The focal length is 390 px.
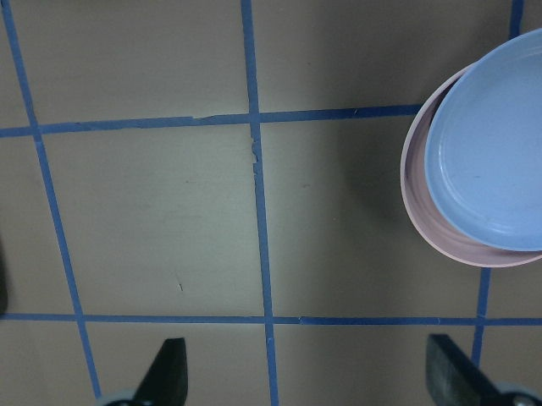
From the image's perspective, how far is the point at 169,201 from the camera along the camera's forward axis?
43.6 centimetres

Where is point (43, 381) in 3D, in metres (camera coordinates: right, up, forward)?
(-0.319, -0.247, 0.543)

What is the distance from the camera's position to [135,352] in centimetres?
50.9

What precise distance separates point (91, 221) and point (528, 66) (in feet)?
1.534

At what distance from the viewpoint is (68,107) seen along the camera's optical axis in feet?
1.363

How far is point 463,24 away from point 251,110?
211 mm

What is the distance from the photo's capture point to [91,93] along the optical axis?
0.408m

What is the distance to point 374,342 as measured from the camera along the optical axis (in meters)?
0.467

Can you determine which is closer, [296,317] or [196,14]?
[196,14]

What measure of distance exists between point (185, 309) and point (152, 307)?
1.60 inches

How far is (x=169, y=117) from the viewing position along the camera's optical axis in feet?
1.336

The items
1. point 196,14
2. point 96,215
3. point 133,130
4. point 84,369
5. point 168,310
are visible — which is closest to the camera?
point 196,14

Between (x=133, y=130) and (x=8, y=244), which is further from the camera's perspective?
(x=8, y=244)

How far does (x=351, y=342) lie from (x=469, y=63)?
0.327 meters

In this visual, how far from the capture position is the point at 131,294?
480 millimetres

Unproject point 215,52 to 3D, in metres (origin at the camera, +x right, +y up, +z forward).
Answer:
(-0.056, 0.148, 0.383)

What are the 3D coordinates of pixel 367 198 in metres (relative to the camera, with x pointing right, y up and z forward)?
(0.100, 0.007, 0.414)

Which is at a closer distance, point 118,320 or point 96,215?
point 96,215

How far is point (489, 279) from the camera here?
429 mm

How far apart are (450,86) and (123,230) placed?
37.1 cm

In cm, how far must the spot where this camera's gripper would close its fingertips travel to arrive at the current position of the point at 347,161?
27.2

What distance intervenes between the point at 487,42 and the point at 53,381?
0.661 m

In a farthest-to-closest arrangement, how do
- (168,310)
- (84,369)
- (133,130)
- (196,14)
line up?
1. (84,369)
2. (168,310)
3. (133,130)
4. (196,14)

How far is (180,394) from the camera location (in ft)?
0.448

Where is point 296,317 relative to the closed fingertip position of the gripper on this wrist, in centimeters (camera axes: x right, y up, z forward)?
(1.6, -7.7, 30.8)

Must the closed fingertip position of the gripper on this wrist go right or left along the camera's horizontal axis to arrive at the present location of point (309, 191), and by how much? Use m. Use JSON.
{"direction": "right", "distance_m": 0.026}

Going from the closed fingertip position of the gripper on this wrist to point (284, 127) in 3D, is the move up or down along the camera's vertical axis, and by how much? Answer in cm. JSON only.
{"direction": "up", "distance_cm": 13.6}
